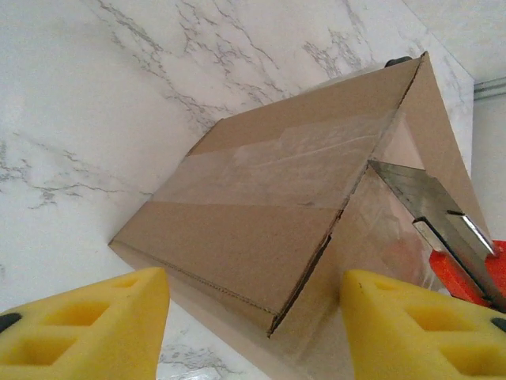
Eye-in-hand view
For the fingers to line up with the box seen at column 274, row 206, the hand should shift 0.007 m to the right.
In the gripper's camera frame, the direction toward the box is up.
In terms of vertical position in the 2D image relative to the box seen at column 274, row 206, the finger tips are further down.
